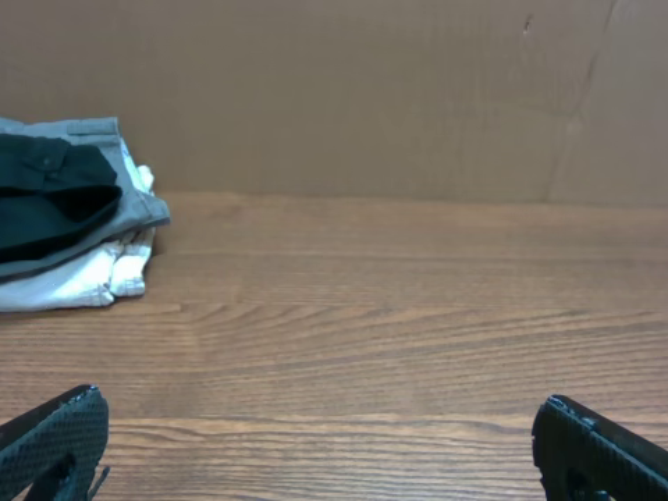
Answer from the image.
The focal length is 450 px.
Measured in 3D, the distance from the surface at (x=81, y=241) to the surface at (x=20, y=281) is 5.5 cm.
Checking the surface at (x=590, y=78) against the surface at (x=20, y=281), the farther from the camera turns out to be the surface at (x=590, y=78).
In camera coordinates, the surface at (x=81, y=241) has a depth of 35.7 cm.
